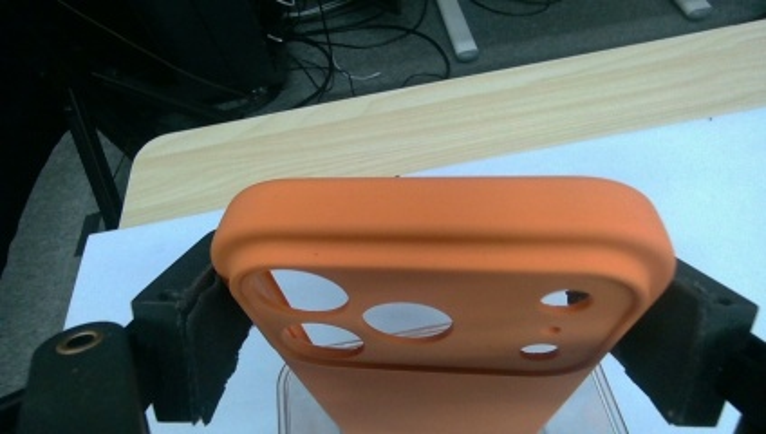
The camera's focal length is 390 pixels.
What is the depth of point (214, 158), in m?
0.303
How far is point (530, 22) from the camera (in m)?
1.323
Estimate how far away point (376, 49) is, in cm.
134.6
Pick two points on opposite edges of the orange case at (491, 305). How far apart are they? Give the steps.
Real size ≈ 7.1 cm
Edge pixels: (241, 305), (649, 305)
Size in the image = 649 - 241 = 408 px
